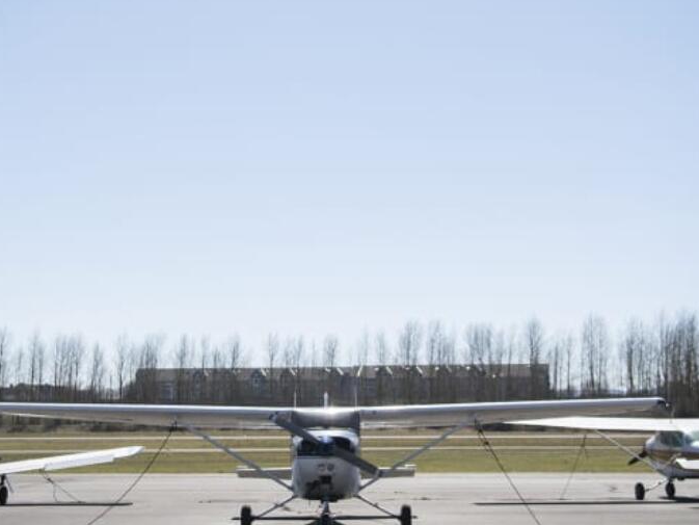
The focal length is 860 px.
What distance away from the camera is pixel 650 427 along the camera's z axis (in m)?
28.1

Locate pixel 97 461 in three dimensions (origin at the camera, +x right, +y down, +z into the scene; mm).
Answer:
(-6704, 5279, 22828)

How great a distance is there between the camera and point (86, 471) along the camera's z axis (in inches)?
1665

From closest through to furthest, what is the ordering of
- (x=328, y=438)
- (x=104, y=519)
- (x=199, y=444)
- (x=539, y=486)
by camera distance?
1. (x=328, y=438)
2. (x=104, y=519)
3. (x=539, y=486)
4. (x=199, y=444)

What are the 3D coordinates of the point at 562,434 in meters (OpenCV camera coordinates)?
(18.20, 14.73, 75.35)

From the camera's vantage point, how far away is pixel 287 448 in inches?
2107

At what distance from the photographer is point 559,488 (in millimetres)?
29142

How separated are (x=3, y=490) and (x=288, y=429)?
11181mm

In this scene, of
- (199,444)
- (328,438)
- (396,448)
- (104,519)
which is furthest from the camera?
(199,444)

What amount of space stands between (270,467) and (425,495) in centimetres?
1396

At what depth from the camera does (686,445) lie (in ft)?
82.4

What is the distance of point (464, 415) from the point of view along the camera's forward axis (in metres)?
17.6

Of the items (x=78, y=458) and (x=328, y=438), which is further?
(x=78, y=458)

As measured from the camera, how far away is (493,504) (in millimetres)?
22888

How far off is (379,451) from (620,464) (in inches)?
528

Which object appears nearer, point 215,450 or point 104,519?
point 104,519

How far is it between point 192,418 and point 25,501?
1059cm

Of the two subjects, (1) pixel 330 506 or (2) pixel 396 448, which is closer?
(1) pixel 330 506

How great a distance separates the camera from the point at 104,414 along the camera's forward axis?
17265 mm

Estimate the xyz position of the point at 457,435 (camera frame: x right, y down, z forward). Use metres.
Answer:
(9.31, 14.99, 75.82)

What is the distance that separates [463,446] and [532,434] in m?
18.6

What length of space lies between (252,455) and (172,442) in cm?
2215

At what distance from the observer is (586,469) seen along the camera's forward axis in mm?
39650
